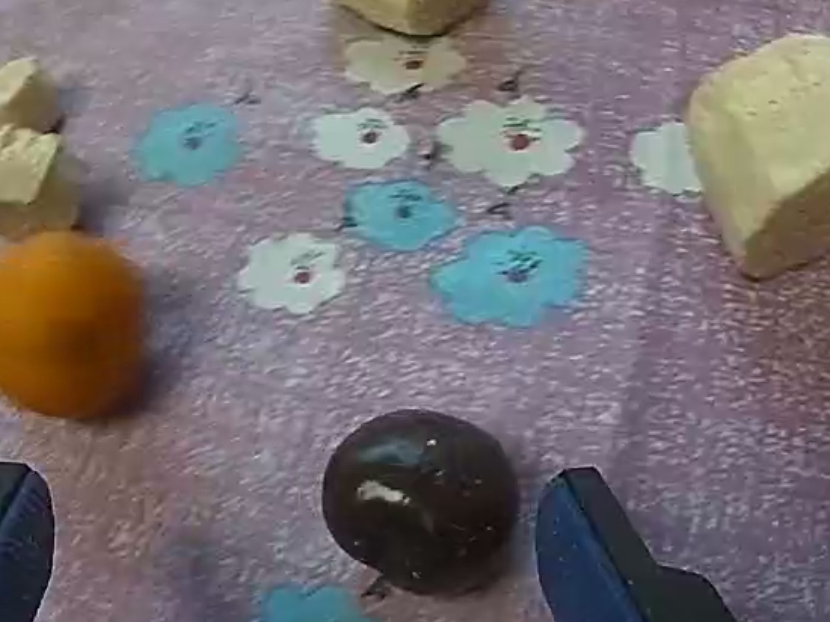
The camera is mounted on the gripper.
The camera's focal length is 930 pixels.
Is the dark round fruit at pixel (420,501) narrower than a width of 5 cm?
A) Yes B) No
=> A) Yes
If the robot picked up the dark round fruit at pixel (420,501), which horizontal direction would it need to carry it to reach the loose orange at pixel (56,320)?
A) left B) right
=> A) left
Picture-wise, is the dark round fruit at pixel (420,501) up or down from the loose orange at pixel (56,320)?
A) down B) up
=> A) down
